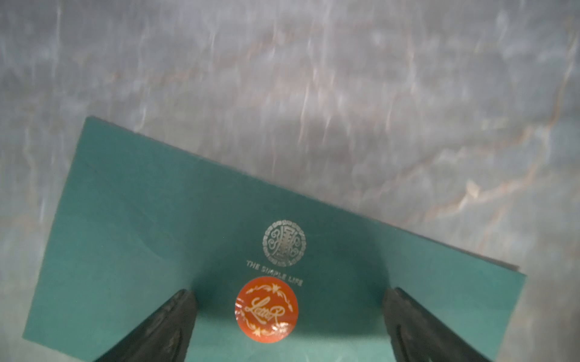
Printed on a clear overhead transparency and flipped over, which side of the red seal sticker at <266, 303> would the dark green envelope at <164, 219> show up on, right or left? -> right
Suppose I flip the picture like a mirror. Where does the red seal sticker at <266, 303> land relative to the dark green envelope at <164, 219>: right or left? -> left
If objects in the photo were listed from top to bottom, which of the red seal sticker at <266, 303> or the dark green envelope at <164, 219> would come earlier? -> the dark green envelope
